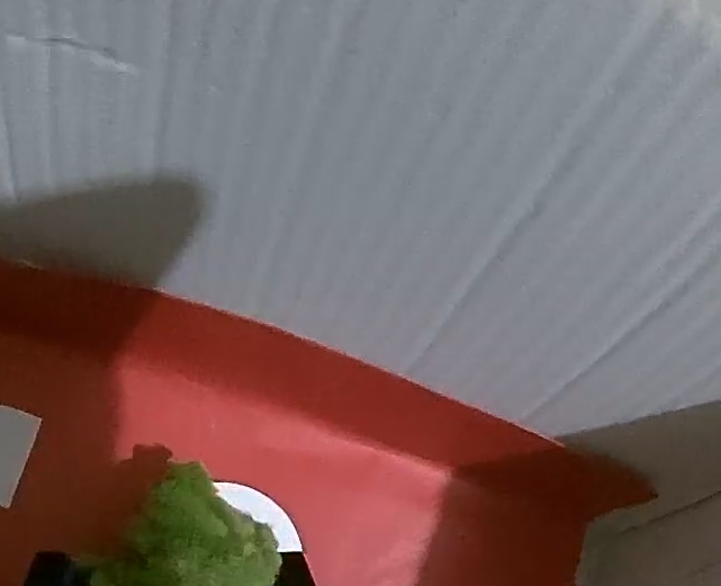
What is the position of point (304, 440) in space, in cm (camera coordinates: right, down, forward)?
(-1.0, 2.8, 13.0)

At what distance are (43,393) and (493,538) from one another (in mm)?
94

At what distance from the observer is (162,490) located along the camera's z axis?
0.099m

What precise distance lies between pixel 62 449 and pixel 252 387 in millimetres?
38

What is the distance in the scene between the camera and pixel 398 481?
0.433 feet

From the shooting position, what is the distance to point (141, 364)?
12.9 centimetres

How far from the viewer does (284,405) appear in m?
0.131

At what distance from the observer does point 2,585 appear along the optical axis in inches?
4.02

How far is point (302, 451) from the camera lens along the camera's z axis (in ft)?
0.424

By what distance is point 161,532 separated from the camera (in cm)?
9.6

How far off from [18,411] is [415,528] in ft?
0.262

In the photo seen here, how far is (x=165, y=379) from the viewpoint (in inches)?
5.07

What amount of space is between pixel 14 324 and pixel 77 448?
29 millimetres

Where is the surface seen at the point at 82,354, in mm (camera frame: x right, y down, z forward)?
(-54, 11, 127)

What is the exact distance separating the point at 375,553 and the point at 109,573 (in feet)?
0.168

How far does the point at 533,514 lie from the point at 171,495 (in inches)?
3.06

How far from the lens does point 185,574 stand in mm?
93

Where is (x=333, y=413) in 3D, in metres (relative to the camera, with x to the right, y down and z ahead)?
(-0.005, 0.023, 0.131)
